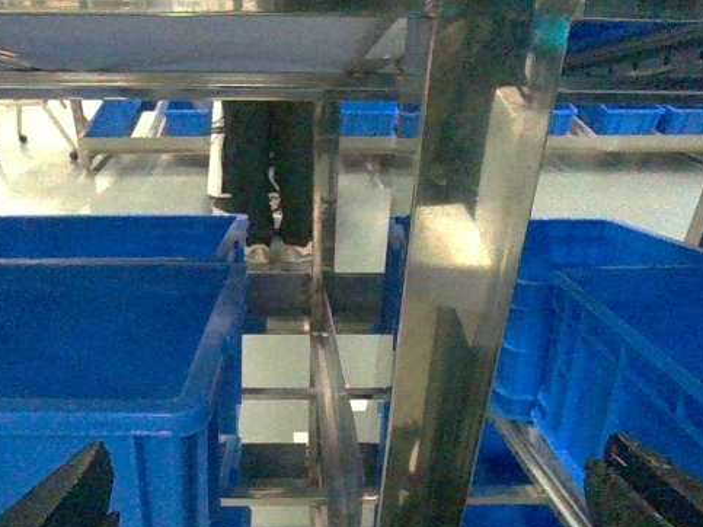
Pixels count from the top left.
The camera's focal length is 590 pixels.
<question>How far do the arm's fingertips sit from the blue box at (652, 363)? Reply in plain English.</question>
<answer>The blue box at (652, 363) sits 15.3 inches from the gripper's fingertips.</answer>
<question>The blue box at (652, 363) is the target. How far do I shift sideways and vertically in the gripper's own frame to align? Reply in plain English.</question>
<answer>The in-plane displacement from the gripper axis to the blue box at (652, 363) amounts to 9.2 inches to the right and 6.6 inches down.</answer>
